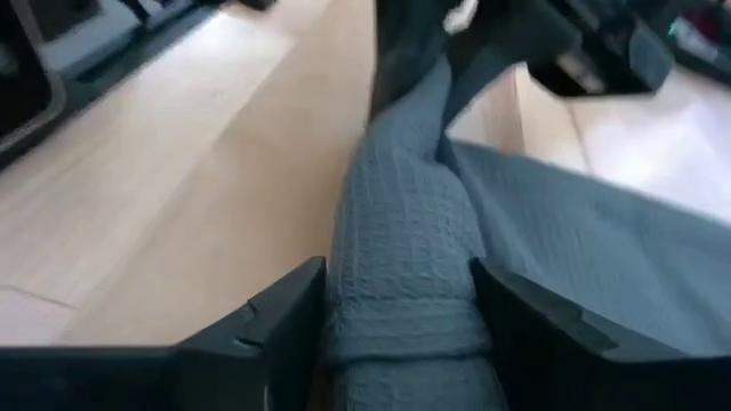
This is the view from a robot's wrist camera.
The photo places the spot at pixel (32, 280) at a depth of 95 mm.
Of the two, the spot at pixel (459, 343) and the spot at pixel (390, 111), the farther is the spot at pixel (390, 111).
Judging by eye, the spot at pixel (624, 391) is 52 mm from the camera.
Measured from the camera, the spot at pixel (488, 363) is 87 mm away.
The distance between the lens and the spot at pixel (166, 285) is 104 mm.
